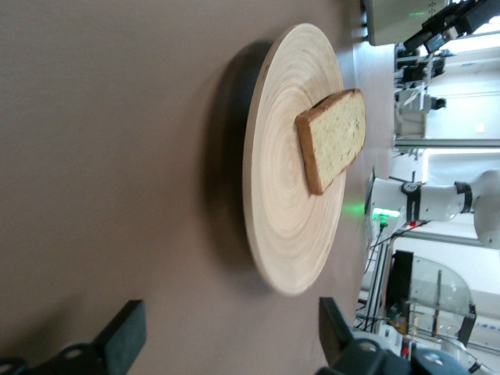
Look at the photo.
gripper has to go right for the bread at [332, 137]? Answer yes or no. Yes
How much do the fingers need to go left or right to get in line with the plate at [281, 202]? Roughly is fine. Roughly 4 centimetres to the right.
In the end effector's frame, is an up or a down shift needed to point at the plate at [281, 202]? Shift up.
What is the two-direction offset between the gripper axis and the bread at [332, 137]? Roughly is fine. Move 12 centimetres to the right and 11 centimetres up.
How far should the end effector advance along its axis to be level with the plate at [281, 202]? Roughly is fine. About 19 centimetres, forward only.
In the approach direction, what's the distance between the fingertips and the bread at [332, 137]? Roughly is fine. Still 26 centimetres.
